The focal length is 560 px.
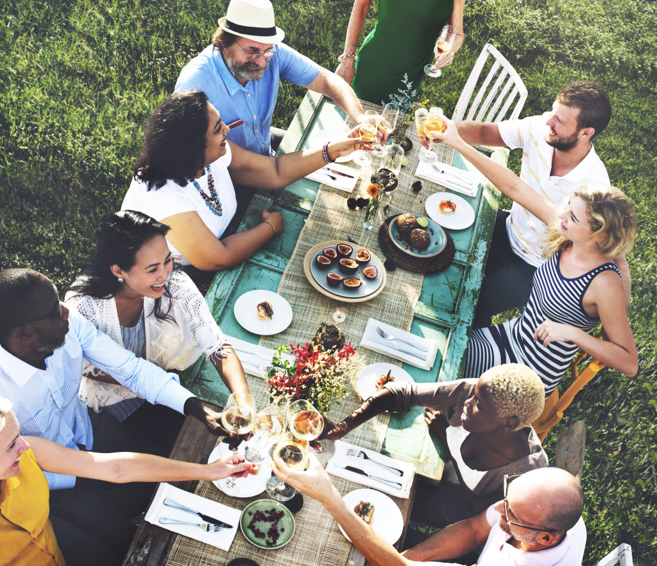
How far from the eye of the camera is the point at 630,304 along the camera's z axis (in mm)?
5340

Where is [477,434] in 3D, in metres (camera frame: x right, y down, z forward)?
(0.73, 0.74, 2.74)

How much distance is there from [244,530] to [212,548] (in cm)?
14

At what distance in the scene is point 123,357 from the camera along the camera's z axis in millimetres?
2686

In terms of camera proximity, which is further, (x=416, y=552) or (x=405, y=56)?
(x=405, y=56)

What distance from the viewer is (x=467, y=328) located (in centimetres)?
327

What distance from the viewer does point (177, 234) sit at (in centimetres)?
321

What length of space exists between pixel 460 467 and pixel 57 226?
12.3 ft

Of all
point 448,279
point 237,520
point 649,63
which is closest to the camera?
point 237,520

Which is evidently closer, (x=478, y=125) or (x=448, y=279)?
(x=448, y=279)

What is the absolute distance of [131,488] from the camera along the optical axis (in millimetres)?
2797

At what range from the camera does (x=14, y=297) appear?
7.39 ft

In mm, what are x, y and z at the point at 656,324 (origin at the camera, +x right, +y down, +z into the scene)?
(3075, 386, 5254)

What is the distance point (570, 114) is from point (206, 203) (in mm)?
2373

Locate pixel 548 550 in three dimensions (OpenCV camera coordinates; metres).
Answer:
(0.91, 1.10, 2.30)

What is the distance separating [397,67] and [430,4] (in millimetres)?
539

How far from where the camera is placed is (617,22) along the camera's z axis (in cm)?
843

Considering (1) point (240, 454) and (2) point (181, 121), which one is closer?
(1) point (240, 454)

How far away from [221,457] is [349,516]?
615 millimetres

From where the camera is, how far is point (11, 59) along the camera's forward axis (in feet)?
18.7

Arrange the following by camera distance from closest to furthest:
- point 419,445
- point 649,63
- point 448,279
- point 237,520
point 237,520
point 419,445
point 448,279
point 649,63

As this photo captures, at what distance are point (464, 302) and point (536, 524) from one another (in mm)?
1410

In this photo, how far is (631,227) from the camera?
3.11 meters
